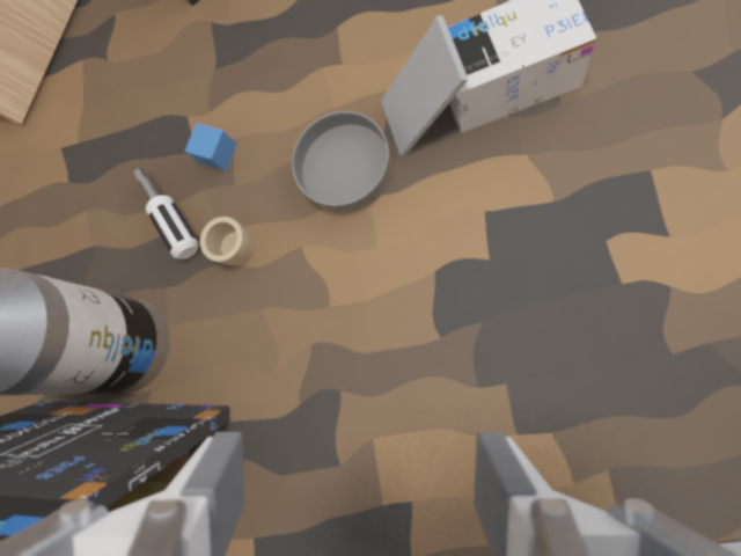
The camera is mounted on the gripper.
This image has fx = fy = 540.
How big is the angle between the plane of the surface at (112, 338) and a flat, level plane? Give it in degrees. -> 90°
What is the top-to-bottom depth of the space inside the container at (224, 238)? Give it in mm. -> 20 mm
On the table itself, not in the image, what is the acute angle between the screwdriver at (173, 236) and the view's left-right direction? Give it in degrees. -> 55°
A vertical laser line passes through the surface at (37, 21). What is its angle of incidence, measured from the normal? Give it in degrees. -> 71°
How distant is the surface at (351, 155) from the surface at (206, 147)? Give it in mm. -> 101 mm
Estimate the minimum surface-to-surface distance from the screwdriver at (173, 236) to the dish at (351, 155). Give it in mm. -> 82 mm
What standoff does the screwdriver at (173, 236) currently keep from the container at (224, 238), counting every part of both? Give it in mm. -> 11 mm
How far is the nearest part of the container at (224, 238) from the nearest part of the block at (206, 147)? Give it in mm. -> 44 mm
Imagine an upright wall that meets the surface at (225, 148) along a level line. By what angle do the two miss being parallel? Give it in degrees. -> 0°
